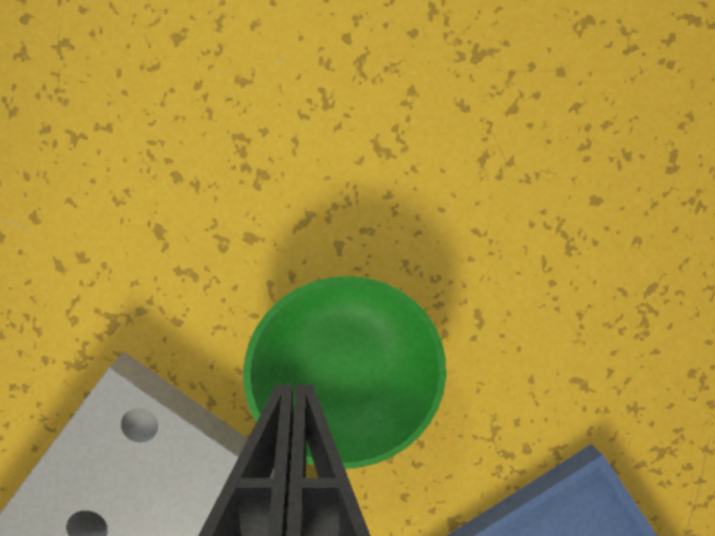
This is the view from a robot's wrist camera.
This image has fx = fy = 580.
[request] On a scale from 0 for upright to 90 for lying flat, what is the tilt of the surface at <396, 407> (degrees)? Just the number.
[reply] 40
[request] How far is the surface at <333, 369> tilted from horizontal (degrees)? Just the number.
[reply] 0
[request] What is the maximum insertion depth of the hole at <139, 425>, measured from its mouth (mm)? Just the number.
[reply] 5
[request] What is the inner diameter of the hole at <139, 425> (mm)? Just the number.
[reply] 16
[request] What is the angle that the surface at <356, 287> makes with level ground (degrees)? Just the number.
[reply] 60
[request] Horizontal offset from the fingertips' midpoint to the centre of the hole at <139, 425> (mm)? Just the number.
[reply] 83
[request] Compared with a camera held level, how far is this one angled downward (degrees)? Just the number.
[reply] 79
